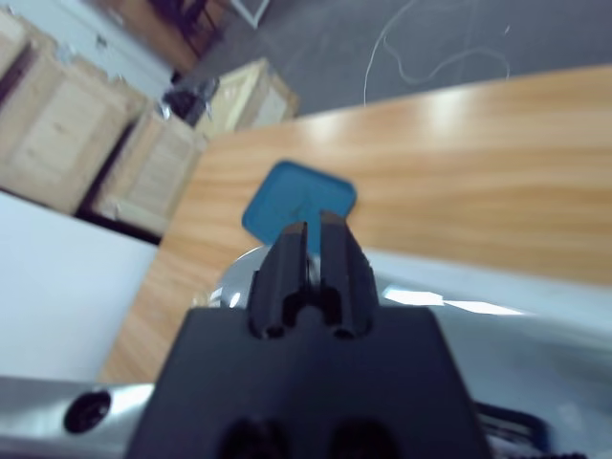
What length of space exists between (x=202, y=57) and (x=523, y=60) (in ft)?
12.19

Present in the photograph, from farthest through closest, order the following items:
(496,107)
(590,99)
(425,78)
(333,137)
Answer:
1. (425,78)
2. (333,137)
3. (496,107)
4. (590,99)

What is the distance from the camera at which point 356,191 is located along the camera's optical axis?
439 mm

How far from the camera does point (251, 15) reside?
2923 mm

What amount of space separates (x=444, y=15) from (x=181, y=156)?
61.76 inches

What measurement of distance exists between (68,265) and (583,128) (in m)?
1.02

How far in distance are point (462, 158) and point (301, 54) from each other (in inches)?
90.76

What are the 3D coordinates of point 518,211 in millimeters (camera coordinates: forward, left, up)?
(310, -225, 33)

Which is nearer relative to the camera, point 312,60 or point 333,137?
point 333,137

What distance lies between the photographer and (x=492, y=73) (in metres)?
1.23

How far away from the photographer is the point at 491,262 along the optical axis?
307 millimetres

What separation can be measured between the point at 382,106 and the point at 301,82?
186.1 cm

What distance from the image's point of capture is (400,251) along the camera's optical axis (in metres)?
0.37

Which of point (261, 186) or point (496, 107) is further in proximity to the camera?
point (261, 186)

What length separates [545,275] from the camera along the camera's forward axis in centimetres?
27.5

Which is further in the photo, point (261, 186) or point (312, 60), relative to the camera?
point (312, 60)

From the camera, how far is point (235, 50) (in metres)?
3.05

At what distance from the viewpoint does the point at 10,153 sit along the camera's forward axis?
0.76m

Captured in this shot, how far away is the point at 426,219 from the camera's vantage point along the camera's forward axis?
368 mm

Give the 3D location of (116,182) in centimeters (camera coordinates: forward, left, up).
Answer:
(90.3, 62.9, 19.2)

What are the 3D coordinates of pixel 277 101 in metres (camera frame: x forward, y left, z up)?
(1.305, 0.163, 0.646)

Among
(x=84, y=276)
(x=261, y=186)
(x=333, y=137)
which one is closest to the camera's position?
(x=333, y=137)

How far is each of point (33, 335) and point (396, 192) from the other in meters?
0.91
